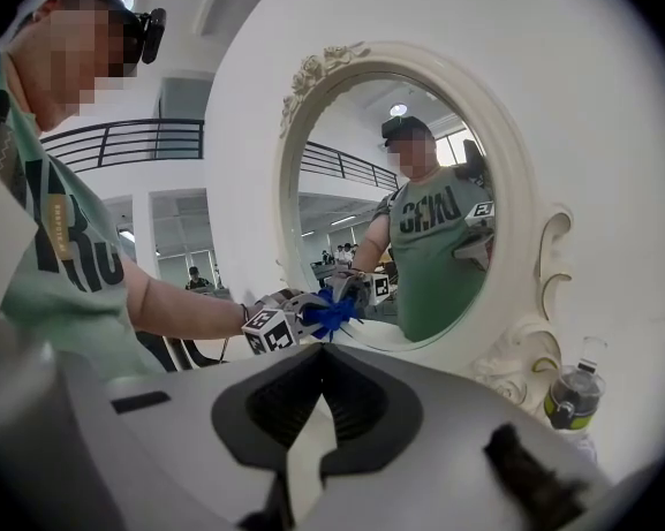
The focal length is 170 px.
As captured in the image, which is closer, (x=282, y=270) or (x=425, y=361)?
(x=425, y=361)

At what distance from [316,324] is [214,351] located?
58.1 centimetres

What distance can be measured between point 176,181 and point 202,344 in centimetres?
239.5

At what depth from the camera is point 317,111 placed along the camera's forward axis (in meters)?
0.337

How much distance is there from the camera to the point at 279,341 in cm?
27.5

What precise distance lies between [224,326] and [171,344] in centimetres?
50.7

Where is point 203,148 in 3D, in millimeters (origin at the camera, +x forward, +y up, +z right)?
(1892, 1759, -1916)

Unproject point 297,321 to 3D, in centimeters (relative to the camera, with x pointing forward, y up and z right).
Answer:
(34.5, -11.7, -7.0)

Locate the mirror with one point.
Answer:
(412, 195)

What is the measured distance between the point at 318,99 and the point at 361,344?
1.895 ft

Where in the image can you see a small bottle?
(573, 396)

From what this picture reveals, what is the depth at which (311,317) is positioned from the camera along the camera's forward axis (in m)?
0.377

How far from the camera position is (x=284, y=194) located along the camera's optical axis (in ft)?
1.504

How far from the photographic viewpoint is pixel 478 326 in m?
0.180

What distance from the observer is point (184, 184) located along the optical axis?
68.78 inches

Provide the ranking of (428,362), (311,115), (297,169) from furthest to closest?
(297,169)
(311,115)
(428,362)

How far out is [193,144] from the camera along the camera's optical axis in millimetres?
1844

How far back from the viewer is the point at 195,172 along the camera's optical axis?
1815 millimetres
